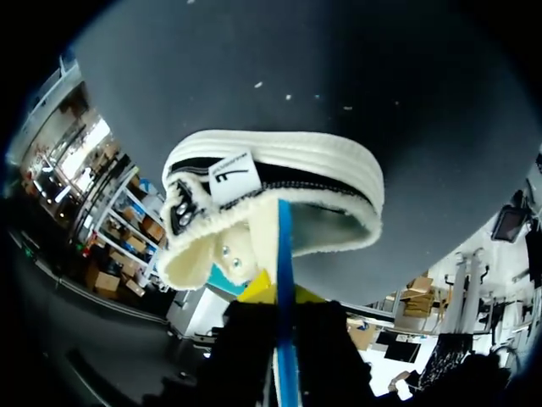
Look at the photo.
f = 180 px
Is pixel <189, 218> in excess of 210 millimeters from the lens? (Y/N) N
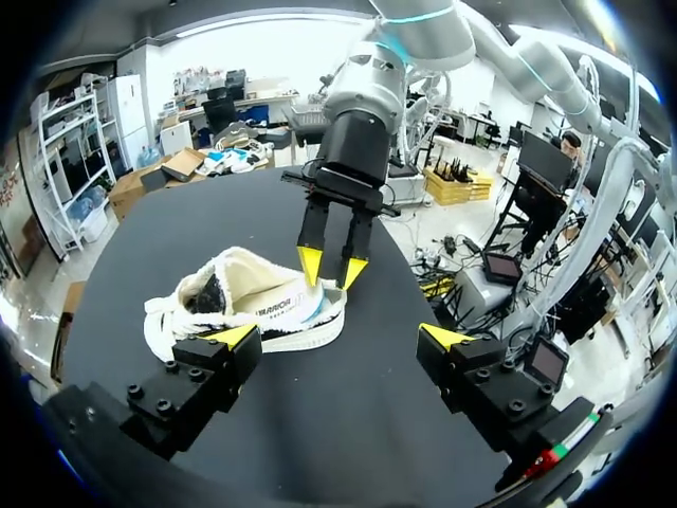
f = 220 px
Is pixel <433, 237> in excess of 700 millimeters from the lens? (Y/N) Y
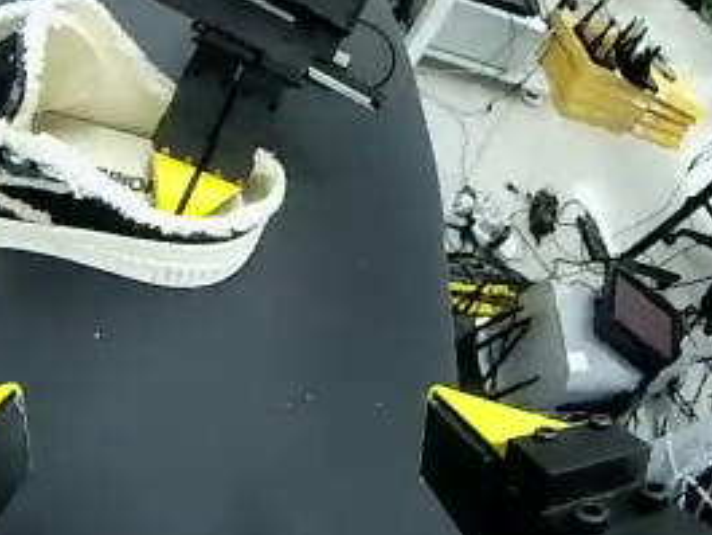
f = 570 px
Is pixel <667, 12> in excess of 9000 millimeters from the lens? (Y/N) N
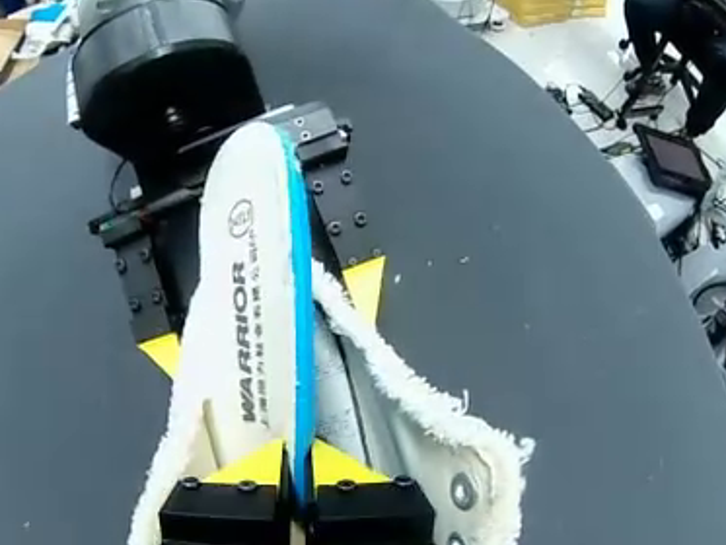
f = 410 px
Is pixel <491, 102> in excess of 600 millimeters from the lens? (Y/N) N
